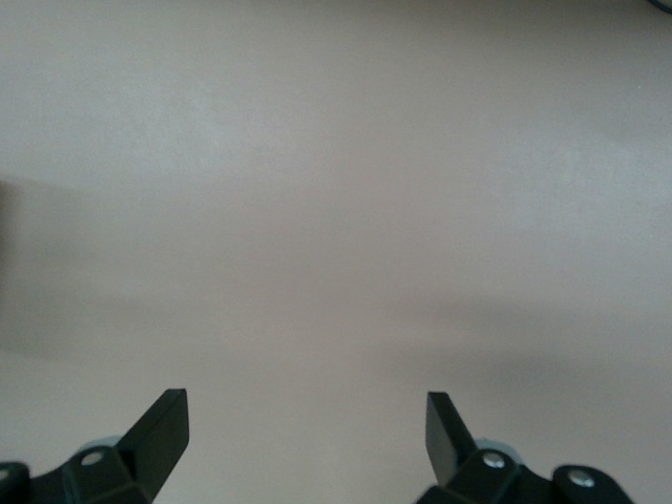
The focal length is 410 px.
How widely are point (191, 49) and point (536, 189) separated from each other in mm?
486

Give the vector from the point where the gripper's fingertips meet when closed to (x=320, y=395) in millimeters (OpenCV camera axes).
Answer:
(-15, 143, 415)

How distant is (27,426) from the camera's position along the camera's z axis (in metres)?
0.60

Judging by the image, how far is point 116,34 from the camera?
0.52 metres

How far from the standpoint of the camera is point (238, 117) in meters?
0.53

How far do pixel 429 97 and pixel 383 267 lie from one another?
0.754ft

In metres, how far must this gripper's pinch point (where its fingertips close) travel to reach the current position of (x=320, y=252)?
0.39

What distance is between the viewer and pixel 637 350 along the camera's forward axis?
22.00 inches

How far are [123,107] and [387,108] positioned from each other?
350 millimetres

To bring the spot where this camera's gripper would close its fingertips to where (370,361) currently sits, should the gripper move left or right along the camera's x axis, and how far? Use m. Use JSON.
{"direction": "right", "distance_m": 0.055}

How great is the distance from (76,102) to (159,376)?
0.39 metres

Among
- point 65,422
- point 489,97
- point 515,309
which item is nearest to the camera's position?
point 489,97

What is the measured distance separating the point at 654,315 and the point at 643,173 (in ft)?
0.64

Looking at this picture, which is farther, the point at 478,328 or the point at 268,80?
the point at 478,328

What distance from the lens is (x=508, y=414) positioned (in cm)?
57.5

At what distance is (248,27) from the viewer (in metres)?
0.52

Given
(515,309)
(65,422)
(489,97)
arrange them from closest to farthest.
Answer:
(489,97), (515,309), (65,422)

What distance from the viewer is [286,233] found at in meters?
0.55

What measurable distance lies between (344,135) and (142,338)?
1.314ft

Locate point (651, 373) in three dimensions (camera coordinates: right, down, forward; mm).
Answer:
(437, 167, 563)

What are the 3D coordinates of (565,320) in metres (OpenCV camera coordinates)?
(0.312, 0.093, 0.556)

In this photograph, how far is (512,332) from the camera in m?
0.56

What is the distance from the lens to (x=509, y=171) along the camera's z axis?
1.746 feet

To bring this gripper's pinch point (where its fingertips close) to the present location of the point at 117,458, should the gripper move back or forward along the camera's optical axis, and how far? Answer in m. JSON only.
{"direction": "back", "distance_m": 0.055}

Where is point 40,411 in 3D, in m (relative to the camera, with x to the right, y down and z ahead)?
(-0.440, 0.232, 0.594)

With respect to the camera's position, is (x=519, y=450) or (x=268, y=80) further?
(x=519, y=450)

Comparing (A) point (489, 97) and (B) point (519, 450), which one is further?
(B) point (519, 450)
